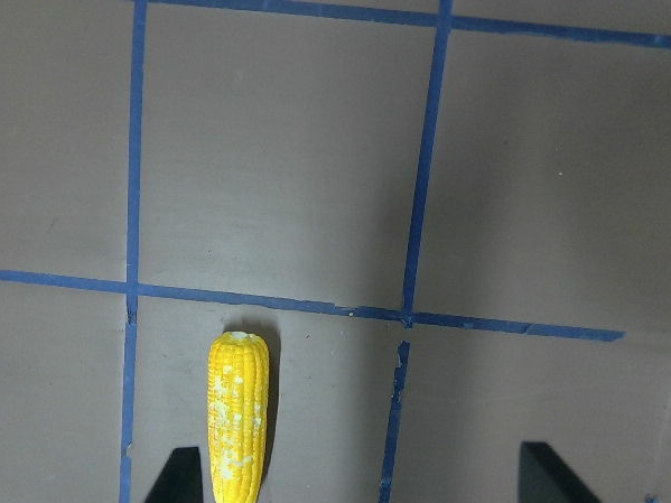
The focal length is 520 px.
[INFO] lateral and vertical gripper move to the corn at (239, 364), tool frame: 0.075 m to the left / 0.044 m down
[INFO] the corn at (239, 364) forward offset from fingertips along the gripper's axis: 0.245 m
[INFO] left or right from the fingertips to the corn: left
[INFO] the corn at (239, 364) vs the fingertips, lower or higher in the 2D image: higher
